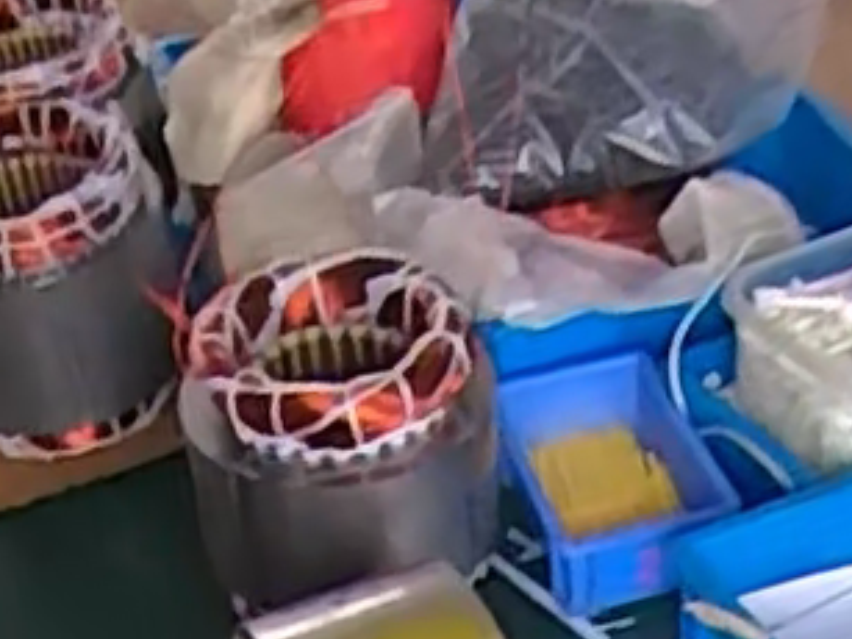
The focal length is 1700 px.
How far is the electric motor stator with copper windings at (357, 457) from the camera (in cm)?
85.4
